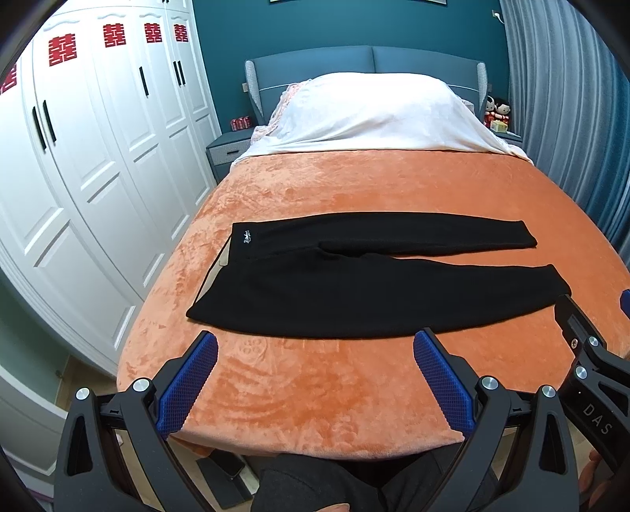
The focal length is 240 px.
<question>Looking at this photo, what's the depth of the orange blanket at pixel 315,394 (millimeters)? Roughly is fine. Just the number.</question>
<answer>345</answer>
<question>camera to point 393,331 distance pls
Give it in millimeters. Roughly is fine. Just the number.</question>
<answer>403</answer>
<question>Estimate the camera's range to point 452,187. Give it in millimeters. Roughly is fine. Just the number.</question>
<answer>752</answer>
<question>in the picture how much farther away point 431,84 is than point 243,207
Give it in millimeters. Roughly is fine. Just the number.</question>
<answer>157</answer>
<question>Tell me the distance between the camera and point 339,225. Give it in millimeters. Roughly is fine. Just the number.</question>
<answer>636</answer>
<question>Tell me the distance between the camera and point 469,319. Give it in millimeters. Roughly is fine. Just the number.</question>
<answer>392</answer>
<question>How far off is point 150,259 from whoever took this picture (millimeters)? Roughly is fine. Just the number.</question>
<answer>1167</answer>
